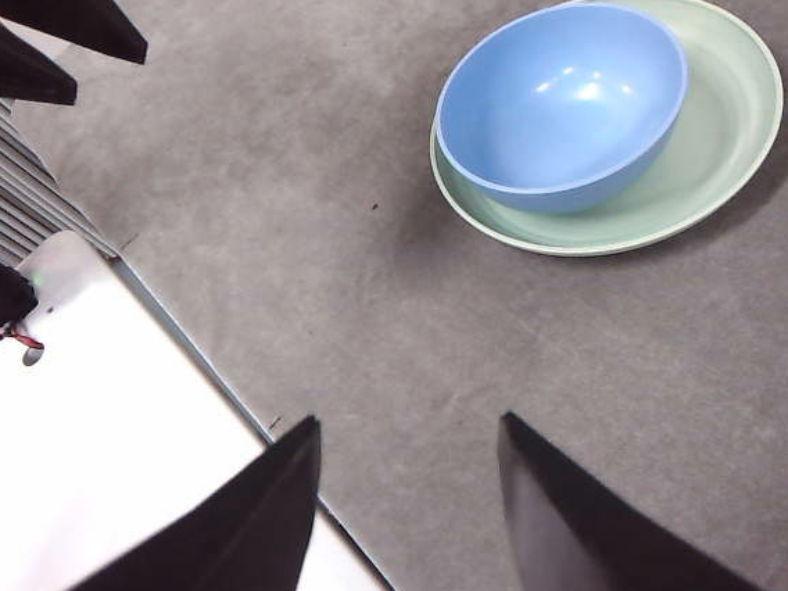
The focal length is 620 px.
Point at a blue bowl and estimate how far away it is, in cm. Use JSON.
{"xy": [557, 113], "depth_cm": 40.3}
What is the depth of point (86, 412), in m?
0.425
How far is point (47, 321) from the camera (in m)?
0.482
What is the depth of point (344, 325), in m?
0.389
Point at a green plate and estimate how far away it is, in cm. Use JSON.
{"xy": [720, 142], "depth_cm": 35.5}
